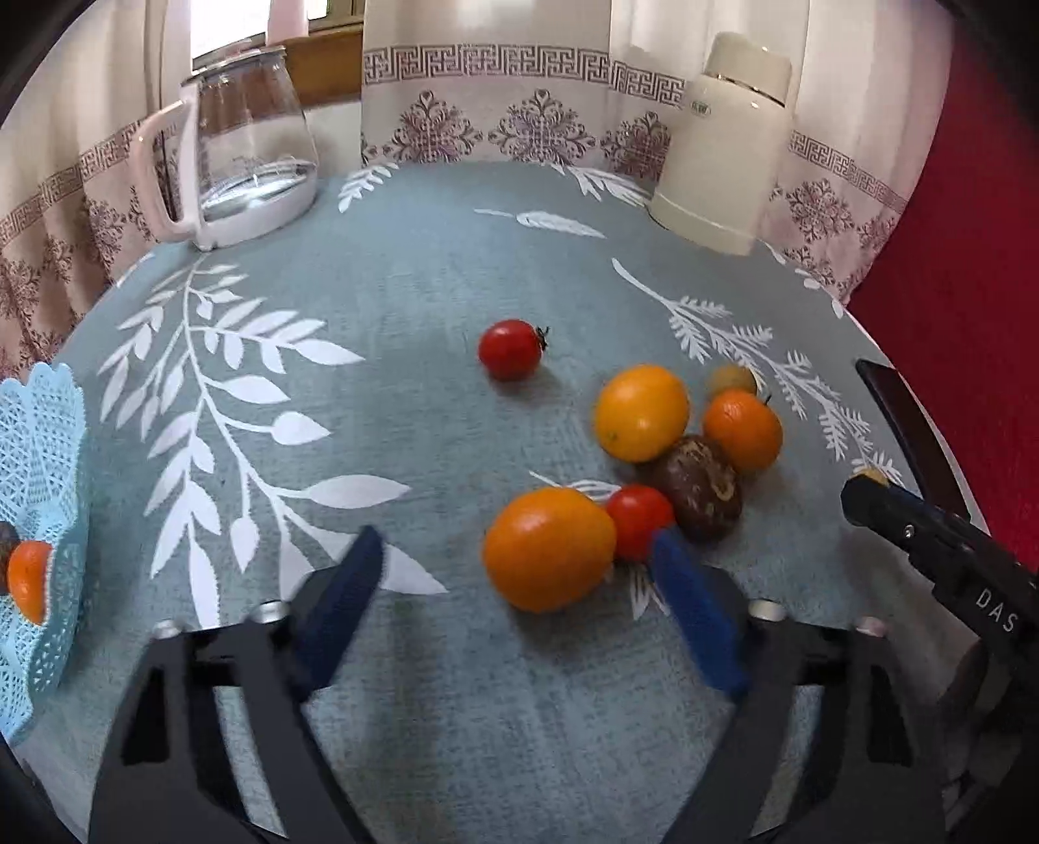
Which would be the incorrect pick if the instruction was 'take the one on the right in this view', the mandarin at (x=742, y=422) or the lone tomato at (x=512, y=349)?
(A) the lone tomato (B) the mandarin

(A) the lone tomato

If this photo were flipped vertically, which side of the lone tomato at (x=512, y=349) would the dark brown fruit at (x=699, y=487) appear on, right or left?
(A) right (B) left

(A) right

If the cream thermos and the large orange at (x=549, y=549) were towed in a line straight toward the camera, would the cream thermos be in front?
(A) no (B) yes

(A) no

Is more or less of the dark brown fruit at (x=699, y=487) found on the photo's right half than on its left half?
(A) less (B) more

(B) more

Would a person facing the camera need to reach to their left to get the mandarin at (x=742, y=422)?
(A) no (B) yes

(B) yes

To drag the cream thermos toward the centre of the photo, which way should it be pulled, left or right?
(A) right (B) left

(B) left

